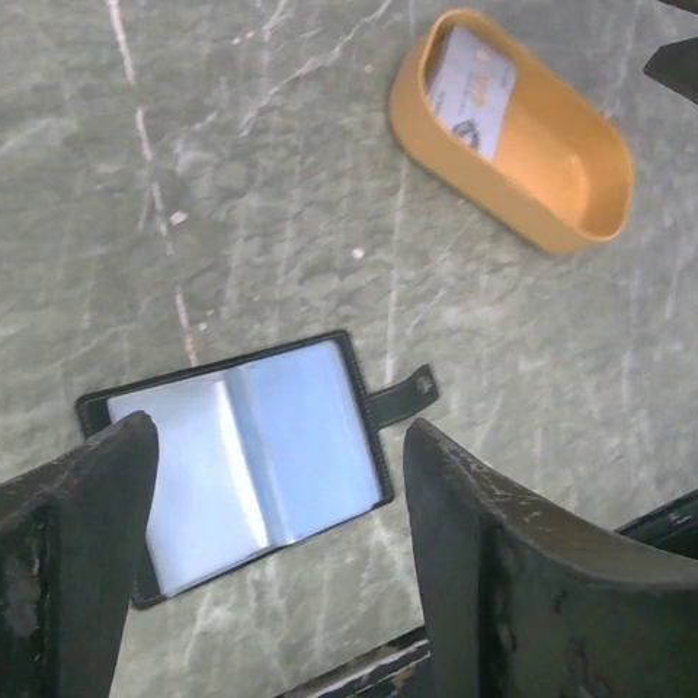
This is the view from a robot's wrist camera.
left/right distance from the fingertips to the black card holder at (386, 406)
53 millimetres right or so.
How far is the black card holder from me, looking through this camera?
About 375 millimetres from the camera.
Q: lateral offset of the pale VIP credit card from the end effector's fingertips.
Roughly 115 millimetres right for the pale VIP credit card.
How much more forward travel do the fingers need to be level with the pale VIP credit card?
Estimated 322 millimetres.
